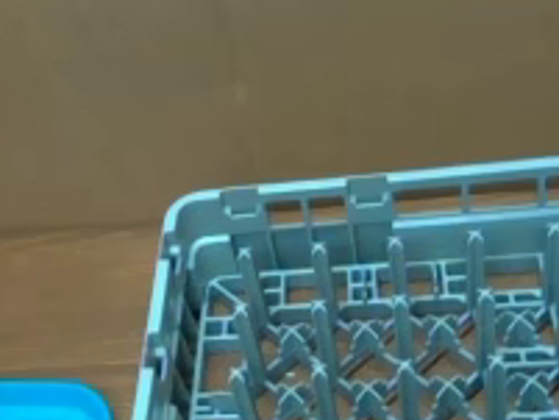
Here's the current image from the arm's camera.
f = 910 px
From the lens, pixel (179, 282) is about 0.653 metres away.
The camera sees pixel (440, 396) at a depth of 0.630 metres.
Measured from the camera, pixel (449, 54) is 0.697 metres away.
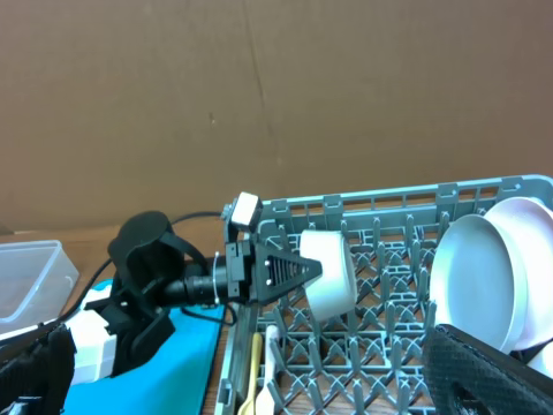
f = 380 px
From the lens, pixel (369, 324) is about 0.578 metres away.
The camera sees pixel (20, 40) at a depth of 0.597 metres.
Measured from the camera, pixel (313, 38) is 0.567 metres away.
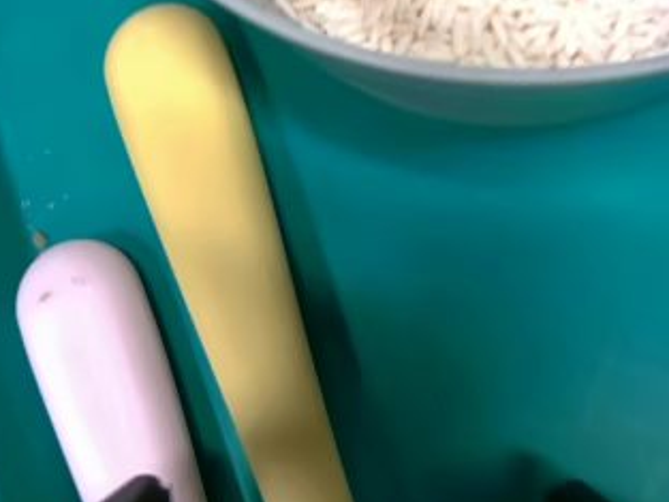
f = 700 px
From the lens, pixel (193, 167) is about 0.119 metres away.
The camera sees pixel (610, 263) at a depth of 0.113 metres.
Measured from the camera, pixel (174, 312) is 0.125 metres away.
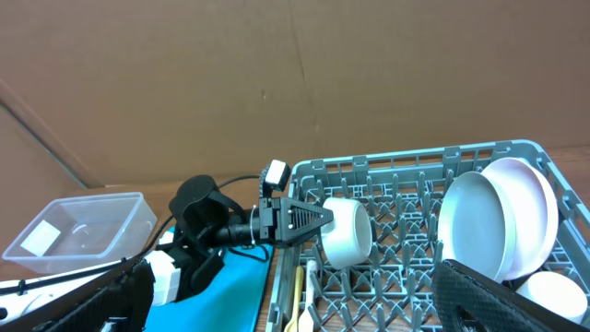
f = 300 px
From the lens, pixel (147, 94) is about 0.729 metres away.
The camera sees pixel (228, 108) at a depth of 0.722 metres.
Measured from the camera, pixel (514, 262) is 0.408 metres away.
